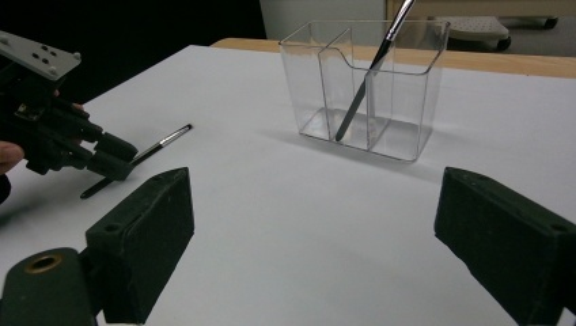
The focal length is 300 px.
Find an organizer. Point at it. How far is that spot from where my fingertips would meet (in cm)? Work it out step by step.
Where the fingertips would meet: pixel (310, 185), depth ≈ 11.2 cm
Organizer: pixel (329, 50), depth ≈ 23.2 cm
Forward = object depth - fingertip depth = 23.2 - 11.2 = 12.0 cm
Right of the fingertips ≈ 2.5 cm
Down from the fingertips ≈ -9.7 cm
Distance = sqrt(forward^2 + right^2 + down^2) = sqrt(12.0^2 + 2.5^2 + (-9.7)^2) = 15.6 cm
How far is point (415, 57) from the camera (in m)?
0.252
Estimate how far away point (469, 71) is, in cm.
34.9
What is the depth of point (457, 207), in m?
0.089
